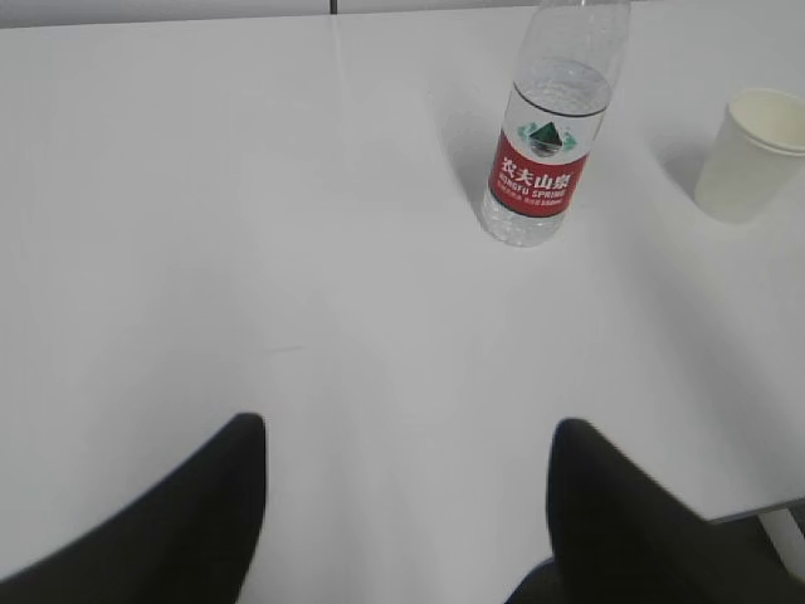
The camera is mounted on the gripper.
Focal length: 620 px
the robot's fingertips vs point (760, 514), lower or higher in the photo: higher
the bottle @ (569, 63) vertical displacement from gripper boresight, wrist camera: 6.1 cm up
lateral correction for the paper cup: right
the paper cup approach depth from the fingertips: 34.2 cm
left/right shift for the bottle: 9.1 cm to the right
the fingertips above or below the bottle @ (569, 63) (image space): below
